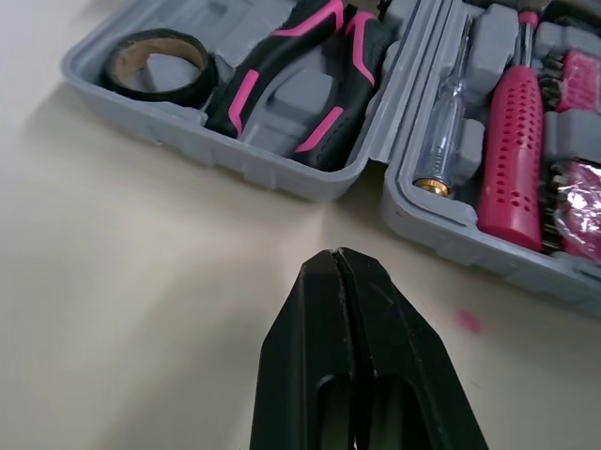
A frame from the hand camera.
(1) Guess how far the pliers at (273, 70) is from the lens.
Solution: From the lens, the pliers at (273, 70) are about 147 mm away.
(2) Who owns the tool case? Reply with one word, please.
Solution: Unknown
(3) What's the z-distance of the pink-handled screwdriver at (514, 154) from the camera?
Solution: The scene depth at the pink-handled screwdriver at (514, 154) is 136 mm.
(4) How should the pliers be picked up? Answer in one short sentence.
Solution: Grip them around the black and pink handles and lift them straight up out of the case.
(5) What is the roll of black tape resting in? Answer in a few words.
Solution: The open grey case
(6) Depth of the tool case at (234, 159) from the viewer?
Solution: The range from the camera to the tool case at (234, 159) is 127 mm.
